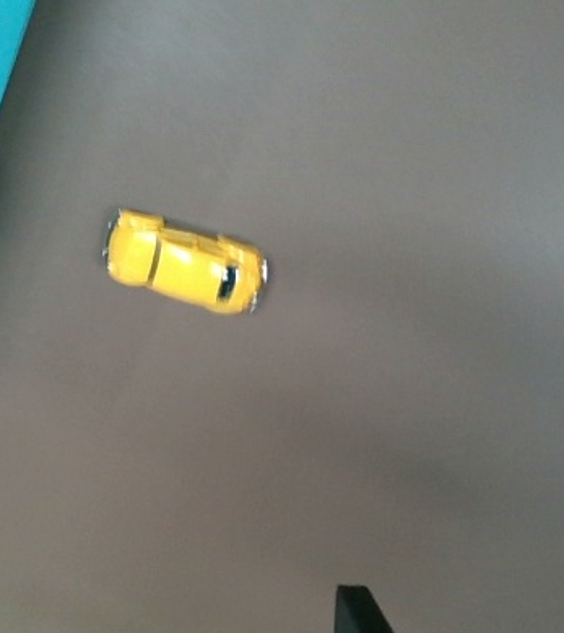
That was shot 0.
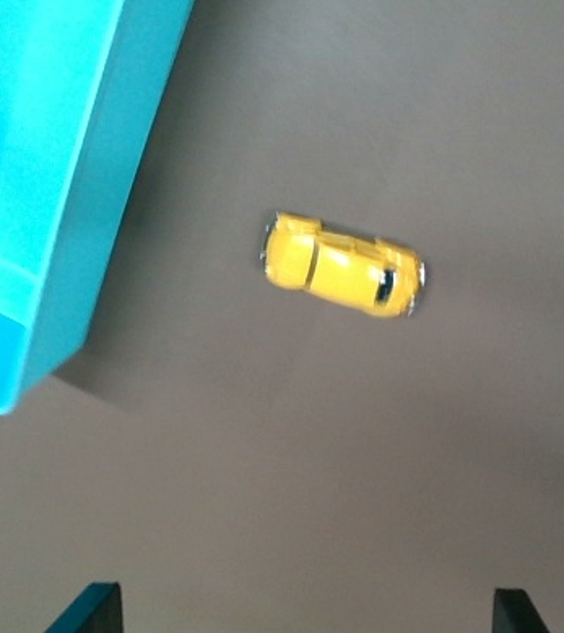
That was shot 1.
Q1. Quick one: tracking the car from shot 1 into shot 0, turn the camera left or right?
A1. Left.

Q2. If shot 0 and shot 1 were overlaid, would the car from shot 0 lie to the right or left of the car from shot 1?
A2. Left.

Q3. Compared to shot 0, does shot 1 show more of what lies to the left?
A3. Yes.

